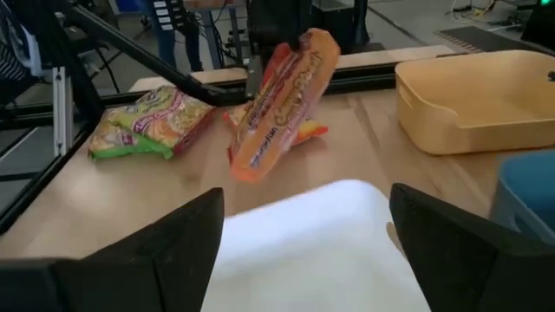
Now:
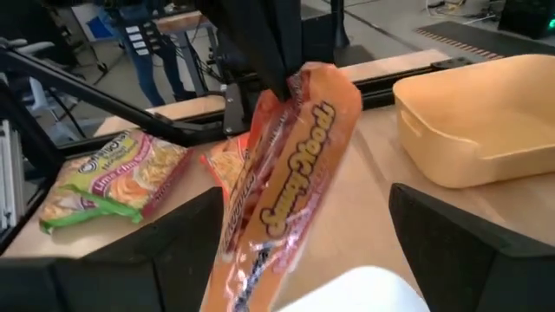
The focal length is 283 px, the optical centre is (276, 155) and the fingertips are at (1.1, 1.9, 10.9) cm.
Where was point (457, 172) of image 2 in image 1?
[438, 139]
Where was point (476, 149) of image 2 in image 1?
[455, 118]
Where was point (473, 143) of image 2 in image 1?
[453, 112]
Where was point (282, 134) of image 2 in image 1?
[289, 68]
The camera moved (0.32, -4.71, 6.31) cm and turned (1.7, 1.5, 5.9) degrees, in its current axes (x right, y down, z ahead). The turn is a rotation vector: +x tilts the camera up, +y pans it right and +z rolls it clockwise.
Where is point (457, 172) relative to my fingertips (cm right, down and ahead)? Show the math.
Match in image 1: (438, 139)
Lens distortion: small
With the camera's turn undone = (438, 139) rotated by (-1.7, -1.5, -5.9) degrees = (426, 132)
Shift in y = 132 − 172 = -40 px
Pixels from centre = 132 − 155 = -23 px
Depth = (focal length × move down − pixels from centre × move ahead) ÷ shift = (283 × (-4.71) − (-23) × 6.31) ÷ (-40) = (-1332.93 − (-145.13)) ÷ (-40) = -1187.8 ÷ (-40) = 29.7 cm
Right of the camera ≈ 19.2 cm
Down from the camera ≈ 1.9 cm
Offset = (right, down, depth) − fingertips = (19.2, 1.9, 29.7) − (1.1, 1.9, 10.9) = (18.1, 0.0, 18.8) cm
Between the fingers? no
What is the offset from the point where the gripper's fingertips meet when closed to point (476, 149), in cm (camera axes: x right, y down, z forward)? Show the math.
Match in image 1: (455, 118)
Lens distortion: small
With the camera's turn undone = (455, 118) rotated by (-1.7, -1.5, -5.9) degrees = (440, 110)
Shift in y = 110 − 149 = -39 px
Pixels from centre = 110 − 155 = -45 px
Depth = (focal length × move down − pixels from centre × move ahead) ÷ shift = (283 × (-4.71) − (-45) × 6.31) ÷ (-39) = (-1332.93 − (-283.95)) ÷ (-39) = -1048.98 ÷ (-39) = 26.9 cm
Right of the camera ≈ 19.3 cm
Down from the camera ≈ -0.5 cm
Offset = (right, down, depth) − fingertips = (19.3, -0.5, 26.9) − (1.1, 1.9, 10.9) = (18.2, -2.4, 16.0) cm
Between the fingers? no
